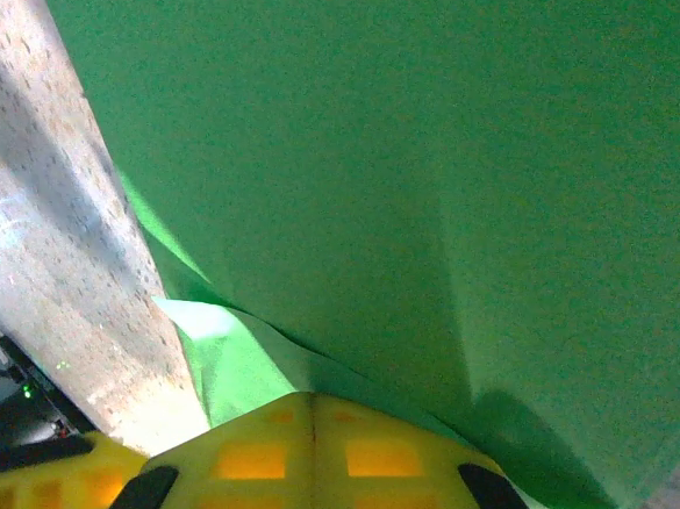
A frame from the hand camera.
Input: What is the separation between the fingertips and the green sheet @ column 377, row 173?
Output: 5.8 cm.
